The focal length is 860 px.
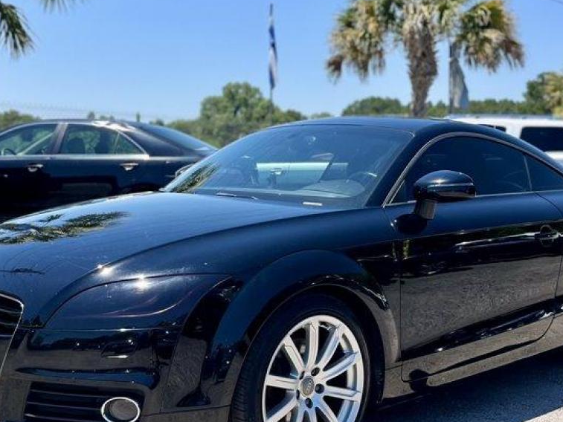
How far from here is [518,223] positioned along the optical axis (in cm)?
449

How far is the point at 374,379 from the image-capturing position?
367 cm

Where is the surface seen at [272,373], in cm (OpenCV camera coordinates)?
(-3, 61, 332)

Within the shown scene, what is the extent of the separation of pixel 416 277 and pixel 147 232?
121cm

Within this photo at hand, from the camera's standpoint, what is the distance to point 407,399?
385cm

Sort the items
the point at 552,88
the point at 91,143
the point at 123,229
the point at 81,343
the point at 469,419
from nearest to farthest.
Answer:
the point at 81,343
the point at 123,229
the point at 469,419
the point at 91,143
the point at 552,88

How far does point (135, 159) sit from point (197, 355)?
653cm

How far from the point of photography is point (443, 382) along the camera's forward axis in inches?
158

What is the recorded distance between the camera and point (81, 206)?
4.33 m

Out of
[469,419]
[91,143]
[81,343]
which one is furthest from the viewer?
[91,143]

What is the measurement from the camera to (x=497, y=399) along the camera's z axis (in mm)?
4606

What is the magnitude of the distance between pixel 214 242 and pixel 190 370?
524 millimetres

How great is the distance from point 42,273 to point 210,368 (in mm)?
739

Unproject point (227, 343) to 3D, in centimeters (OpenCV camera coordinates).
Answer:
(-19, 47, 311)

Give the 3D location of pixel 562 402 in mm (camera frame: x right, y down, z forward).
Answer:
(1468, 996, 4595)

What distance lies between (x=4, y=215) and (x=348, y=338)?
23.3 ft

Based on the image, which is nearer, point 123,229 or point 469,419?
point 123,229

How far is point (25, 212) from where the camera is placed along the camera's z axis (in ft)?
31.2

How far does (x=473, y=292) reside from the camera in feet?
13.6

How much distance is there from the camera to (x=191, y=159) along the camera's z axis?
30.7 feet

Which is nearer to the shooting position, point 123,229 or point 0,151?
point 123,229

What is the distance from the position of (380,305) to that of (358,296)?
0.14m

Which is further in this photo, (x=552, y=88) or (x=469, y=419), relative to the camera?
(x=552, y=88)
